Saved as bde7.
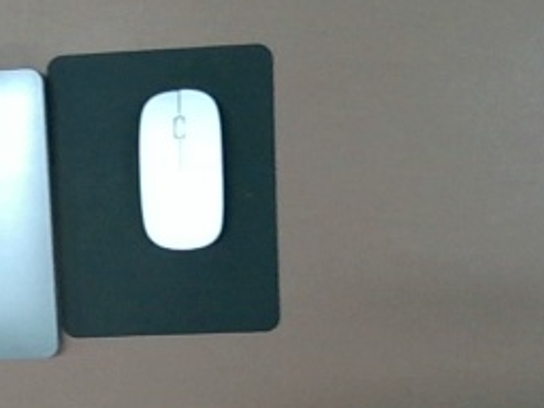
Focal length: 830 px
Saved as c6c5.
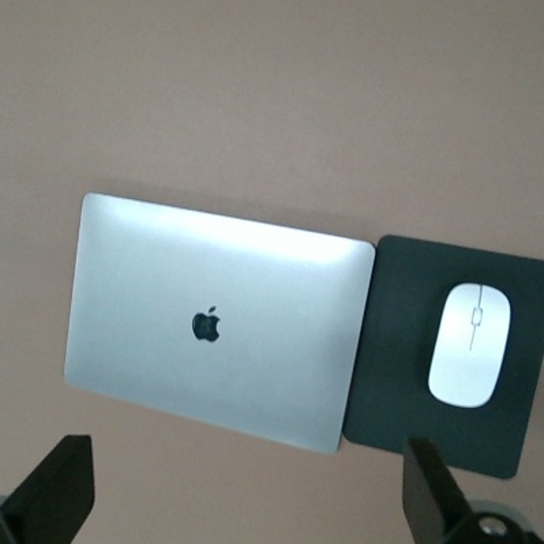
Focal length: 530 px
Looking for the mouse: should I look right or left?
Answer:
right
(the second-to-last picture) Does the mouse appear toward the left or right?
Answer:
left
